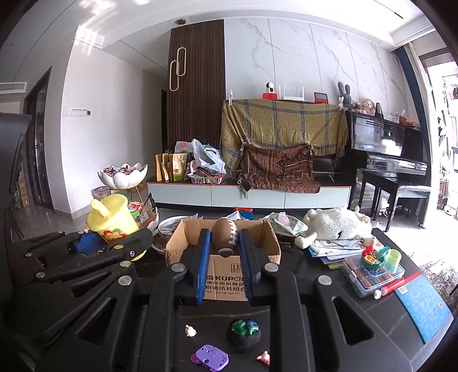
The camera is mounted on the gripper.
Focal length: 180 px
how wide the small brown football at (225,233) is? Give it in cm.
I'd estimate 1.8 centimetres.
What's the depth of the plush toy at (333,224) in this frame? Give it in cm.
Depth: 49.0 centimetres.
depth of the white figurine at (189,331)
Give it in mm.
Somewhere near 250 millimetres.
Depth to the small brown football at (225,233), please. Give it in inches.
Roughly 4.5 inches from the viewpoint.
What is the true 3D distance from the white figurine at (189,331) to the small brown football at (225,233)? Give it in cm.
Best guess: 29.1 centimetres.
